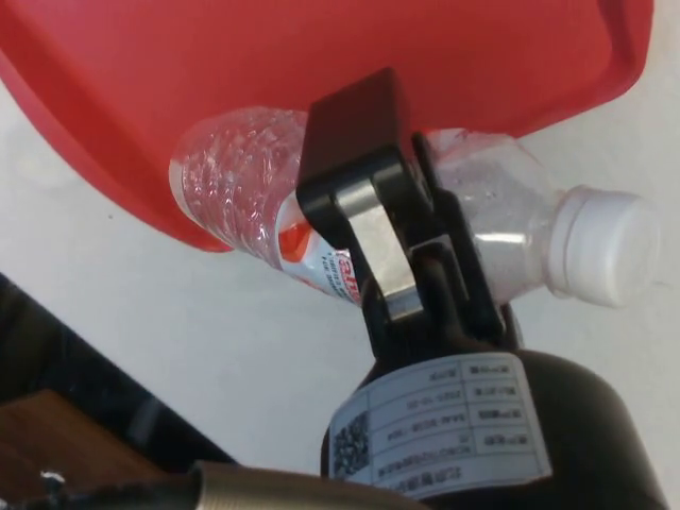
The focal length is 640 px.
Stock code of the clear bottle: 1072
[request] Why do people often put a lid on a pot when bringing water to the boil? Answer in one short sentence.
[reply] A lid keeps the heat in, so the water boils sooner.
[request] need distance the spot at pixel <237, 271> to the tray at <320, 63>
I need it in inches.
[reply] It's about 8.5 in.
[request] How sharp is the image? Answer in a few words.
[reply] Slightly soft and blurry
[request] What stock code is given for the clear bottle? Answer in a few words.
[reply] 1072
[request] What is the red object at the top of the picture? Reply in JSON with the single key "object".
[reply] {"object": "tray"}
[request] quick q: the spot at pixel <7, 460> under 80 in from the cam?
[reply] yes
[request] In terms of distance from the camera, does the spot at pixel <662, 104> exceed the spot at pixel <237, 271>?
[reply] no
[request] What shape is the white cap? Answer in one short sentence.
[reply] The white cap is a short cylinder.
